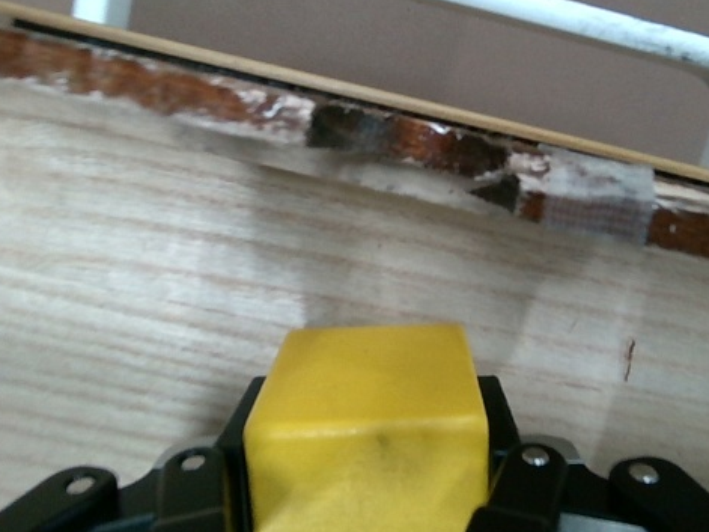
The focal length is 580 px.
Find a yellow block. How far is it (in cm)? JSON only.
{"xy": [366, 433], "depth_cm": 11.6}
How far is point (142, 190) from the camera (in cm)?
16.8
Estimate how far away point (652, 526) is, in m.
0.10
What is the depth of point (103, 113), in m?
0.16
